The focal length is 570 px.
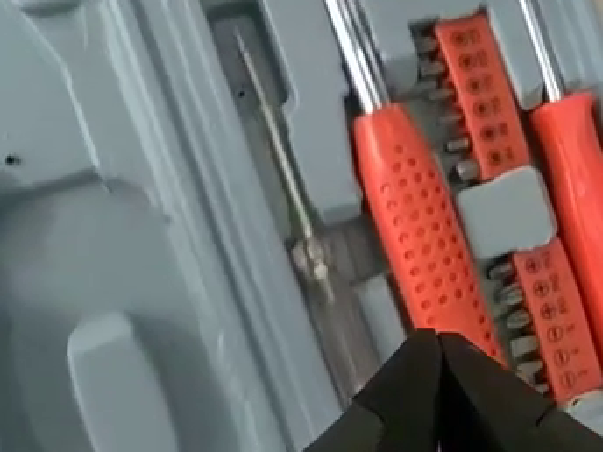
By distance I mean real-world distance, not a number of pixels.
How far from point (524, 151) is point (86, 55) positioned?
129 mm

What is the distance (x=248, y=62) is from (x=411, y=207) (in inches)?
2.48

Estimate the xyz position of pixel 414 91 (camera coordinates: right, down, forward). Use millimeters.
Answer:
(34, -40, 170)

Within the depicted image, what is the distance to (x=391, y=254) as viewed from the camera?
0.162 m

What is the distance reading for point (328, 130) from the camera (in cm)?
16.2

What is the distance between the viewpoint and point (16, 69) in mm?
166

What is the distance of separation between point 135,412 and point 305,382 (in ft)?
0.153

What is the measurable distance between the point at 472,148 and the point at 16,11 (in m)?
0.132

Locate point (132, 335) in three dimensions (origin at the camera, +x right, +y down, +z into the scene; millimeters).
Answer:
(-45, 30, 160)

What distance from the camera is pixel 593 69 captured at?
0.569ft

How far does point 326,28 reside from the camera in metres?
0.165

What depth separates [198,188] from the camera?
6.25 inches

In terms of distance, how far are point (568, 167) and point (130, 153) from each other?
12.9 centimetres

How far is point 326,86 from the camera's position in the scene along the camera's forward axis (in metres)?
0.163

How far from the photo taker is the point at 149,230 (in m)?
0.166

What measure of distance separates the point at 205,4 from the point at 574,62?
11.4 centimetres

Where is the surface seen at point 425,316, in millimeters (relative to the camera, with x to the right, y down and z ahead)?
(36, 26, 158)

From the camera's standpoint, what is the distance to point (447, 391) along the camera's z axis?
0.270 feet
